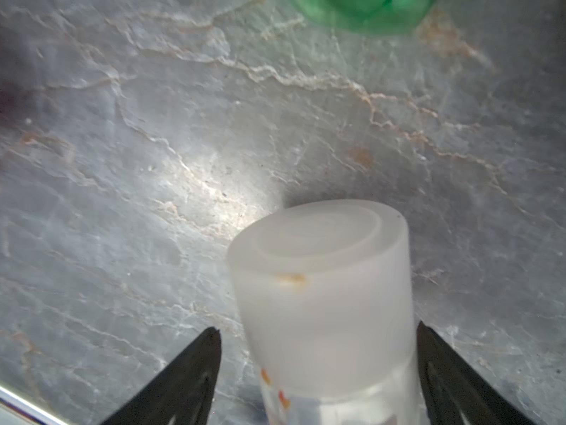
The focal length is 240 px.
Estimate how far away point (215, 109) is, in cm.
9.9
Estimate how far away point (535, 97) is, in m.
0.088
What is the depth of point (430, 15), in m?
0.084
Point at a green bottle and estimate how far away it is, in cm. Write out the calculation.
Position in the image: (376, 16)
Edges: (308, 17), (423, 17)
Span in pixels = 423 - 308 = 115 px
Physical span ~ 4.1 cm
Depth = focal length * physical span / span in pixels = 240 * 4.1 / 115 = 8.6 cm
